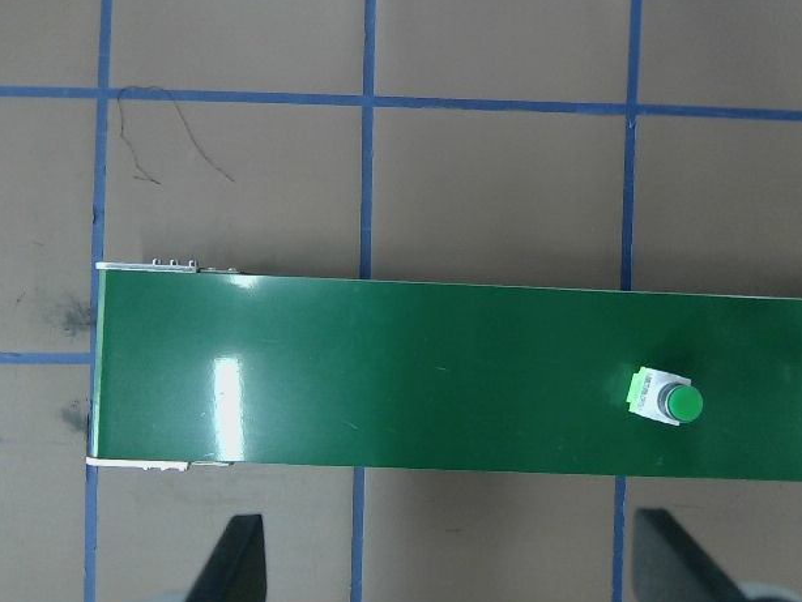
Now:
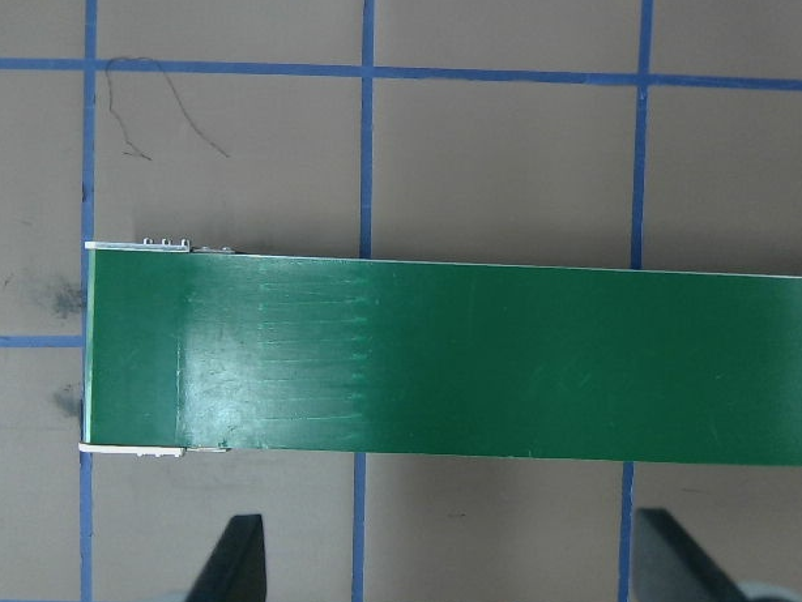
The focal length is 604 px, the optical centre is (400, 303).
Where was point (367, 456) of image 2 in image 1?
[366, 471]
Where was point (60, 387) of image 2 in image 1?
[68, 402]
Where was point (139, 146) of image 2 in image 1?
[148, 171]
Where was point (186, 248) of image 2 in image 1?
[193, 269]
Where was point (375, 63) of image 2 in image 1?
[376, 93]
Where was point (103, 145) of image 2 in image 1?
[114, 170]
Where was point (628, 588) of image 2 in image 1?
[622, 601]
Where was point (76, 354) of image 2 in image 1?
[84, 371]
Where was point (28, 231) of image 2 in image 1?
[40, 252]
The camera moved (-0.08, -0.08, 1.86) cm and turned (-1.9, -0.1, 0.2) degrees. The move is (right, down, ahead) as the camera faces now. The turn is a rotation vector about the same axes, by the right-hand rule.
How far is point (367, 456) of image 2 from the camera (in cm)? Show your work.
In image 1: (366, 471)
Lens distortion: small
Without the rotation = (366, 471) rotated by (1.9, 0.1, -0.2) degrees = (368, 450)
Parallax in y = 450 - 456 = -6 px, too small to triangulate
Depth ≈ 53.5 cm
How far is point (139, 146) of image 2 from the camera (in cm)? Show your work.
In image 1: (148, 171)
Lens distortion: small
Without the rotation = (148, 171) rotated by (1.9, 0.1, -0.2) degrees = (147, 151)
Parallax in x = 147 - 139 = 8 px, too small to triangulate
Depth ≈ 52.5 cm
